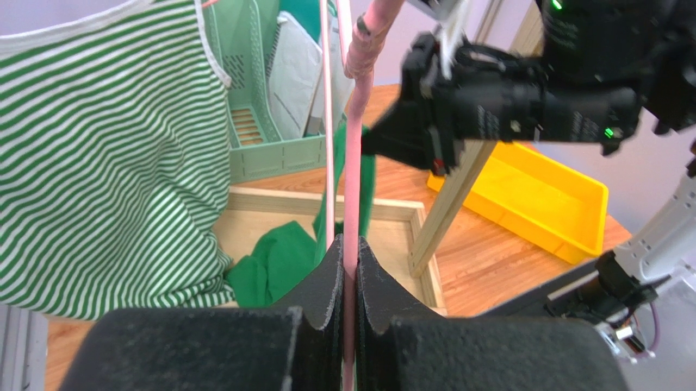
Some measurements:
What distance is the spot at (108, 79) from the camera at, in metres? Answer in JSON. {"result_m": 0.330}
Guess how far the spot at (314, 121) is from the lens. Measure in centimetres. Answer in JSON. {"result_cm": 69.5}
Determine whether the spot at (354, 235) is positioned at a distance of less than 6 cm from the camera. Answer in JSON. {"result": false}
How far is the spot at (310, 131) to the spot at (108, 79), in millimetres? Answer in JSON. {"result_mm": 411}
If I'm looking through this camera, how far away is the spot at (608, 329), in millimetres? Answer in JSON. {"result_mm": 620}
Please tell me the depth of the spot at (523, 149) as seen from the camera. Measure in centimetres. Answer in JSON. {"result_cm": 86.2}
